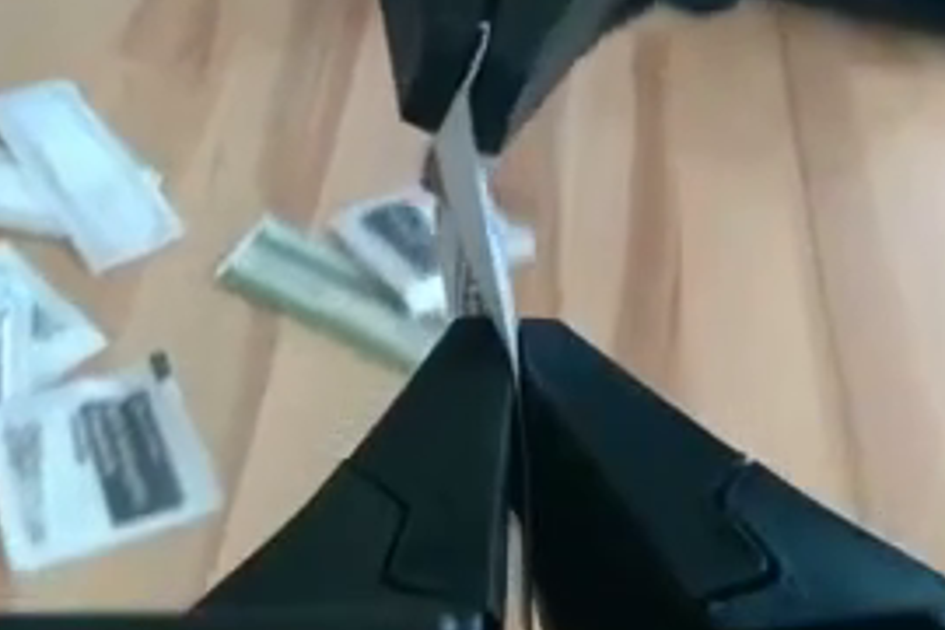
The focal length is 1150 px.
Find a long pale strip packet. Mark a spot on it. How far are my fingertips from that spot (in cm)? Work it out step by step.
Where the fingertips would meet: pixel (534, 378), depth ≈ 10.9 cm
Long pale strip packet: pixel (85, 169), depth ≈ 38.3 cm
Ahead = object depth - fingertip depth = 38.3 - 10.9 = 27.4 cm
Right of the fingertips ≈ -12.4 cm
Down from the fingertips ≈ -2.3 cm
Distance = sqrt(ahead^2 + right^2 + down^2) = sqrt(27.4^2 + (-12.4)^2 + (-2.3)^2) = 30.2 cm
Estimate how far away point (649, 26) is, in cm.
51.5
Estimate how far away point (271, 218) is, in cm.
38.6
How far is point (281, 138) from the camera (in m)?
0.416
